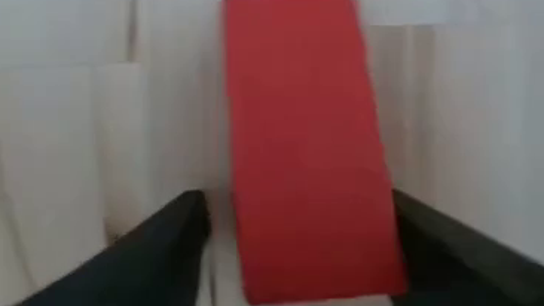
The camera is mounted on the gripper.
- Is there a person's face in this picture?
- No, there is no face in the picture.
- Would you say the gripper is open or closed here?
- Partly open, around a red block
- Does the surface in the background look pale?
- Yes, the background surface is a pale, whitish colour.
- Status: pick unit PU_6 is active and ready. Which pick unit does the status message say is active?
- The active pick unit is PU_6.
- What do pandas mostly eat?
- Pandas mostly eat bamboo.
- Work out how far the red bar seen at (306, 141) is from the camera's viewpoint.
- Roughly 7.7cm
